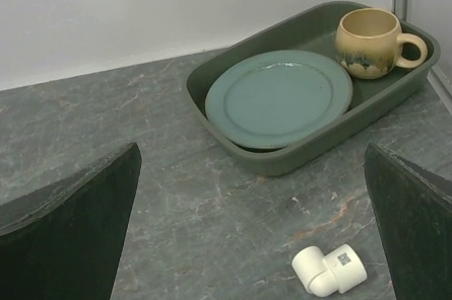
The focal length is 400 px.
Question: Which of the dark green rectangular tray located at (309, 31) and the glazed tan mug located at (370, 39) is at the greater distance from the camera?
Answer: The dark green rectangular tray

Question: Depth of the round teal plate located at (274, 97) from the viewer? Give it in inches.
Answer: 24 in

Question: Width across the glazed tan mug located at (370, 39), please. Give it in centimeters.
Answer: 10 cm

